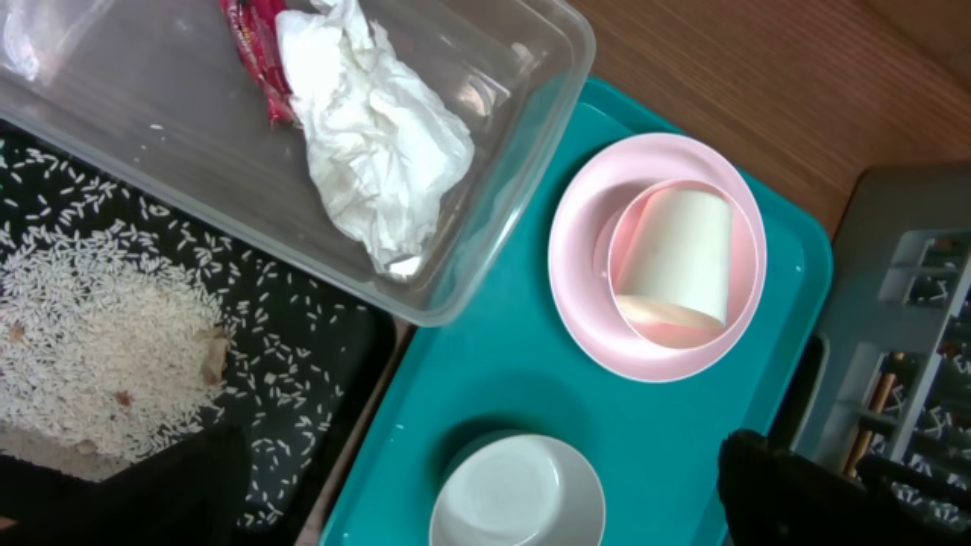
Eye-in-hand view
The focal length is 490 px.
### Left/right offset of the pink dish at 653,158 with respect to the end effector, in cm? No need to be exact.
Measured sideways from the fingers, the position of the pink dish at 653,158 is 13 cm to the right.

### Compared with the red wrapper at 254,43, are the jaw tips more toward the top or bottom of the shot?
The jaw tips are nearer the bottom of the shot than the red wrapper at 254,43.

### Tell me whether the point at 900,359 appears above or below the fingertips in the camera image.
The point at 900,359 appears above the fingertips in the camera image.

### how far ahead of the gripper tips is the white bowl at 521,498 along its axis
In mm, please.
The along-axis distance from the fingertips to the white bowl at 521,498 works out to 186 mm.

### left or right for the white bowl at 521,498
To grasp the white bowl at 521,498, the jaws have to slide right.

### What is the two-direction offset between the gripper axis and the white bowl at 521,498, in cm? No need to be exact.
The sideways and vertical offset from the gripper's axis to the white bowl at 521,498 is 3 cm to the right and 24 cm down.

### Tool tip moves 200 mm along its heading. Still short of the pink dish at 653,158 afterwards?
Yes

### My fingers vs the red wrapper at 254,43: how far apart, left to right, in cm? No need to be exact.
The TCP must translate sideways to align with the red wrapper at 254,43, by 13 cm to the left.

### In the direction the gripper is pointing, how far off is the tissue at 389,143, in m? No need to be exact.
Along the tool axis, the tissue at 389,143 sits beyond the tool tip by 0.23 m.

